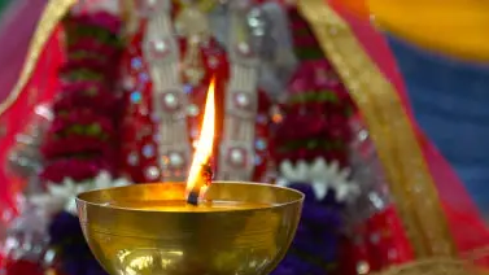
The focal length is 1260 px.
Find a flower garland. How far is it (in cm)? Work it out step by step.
Position in the image: (84, 101)
Edges: (68, 184), (97, 13)
Size in pixels = √((97 - 68)² + (184 - 13)²) = 173 px
Physical size ≈ 15.0 cm
Depth = focal length × physical size / size in pixels = 1260 × 15.0 / 173 = 109.2 cm
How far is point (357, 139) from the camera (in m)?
1.100
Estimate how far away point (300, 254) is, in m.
0.996
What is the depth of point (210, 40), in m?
1.120
